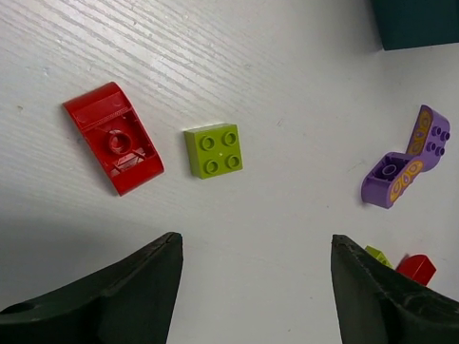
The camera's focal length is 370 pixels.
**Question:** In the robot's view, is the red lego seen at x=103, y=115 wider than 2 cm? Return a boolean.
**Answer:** True

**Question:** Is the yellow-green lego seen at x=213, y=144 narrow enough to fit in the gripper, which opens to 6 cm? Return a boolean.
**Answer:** True

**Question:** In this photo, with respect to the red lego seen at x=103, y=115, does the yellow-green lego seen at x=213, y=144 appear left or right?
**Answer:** Right

